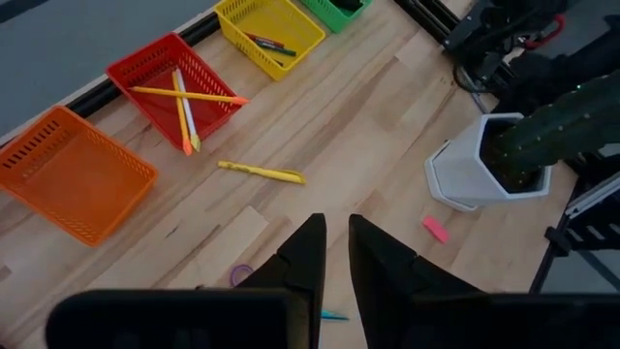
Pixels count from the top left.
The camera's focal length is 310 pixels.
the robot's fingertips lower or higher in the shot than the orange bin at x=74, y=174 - lower
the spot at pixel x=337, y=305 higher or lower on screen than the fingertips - lower
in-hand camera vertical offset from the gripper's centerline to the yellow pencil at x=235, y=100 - 0.7 cm up
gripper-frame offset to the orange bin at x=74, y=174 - 32.8 cm left / 8.3 cm down / 29.2 cm forward
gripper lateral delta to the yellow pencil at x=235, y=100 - 11.8 cm left
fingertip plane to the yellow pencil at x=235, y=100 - 35.2 cm
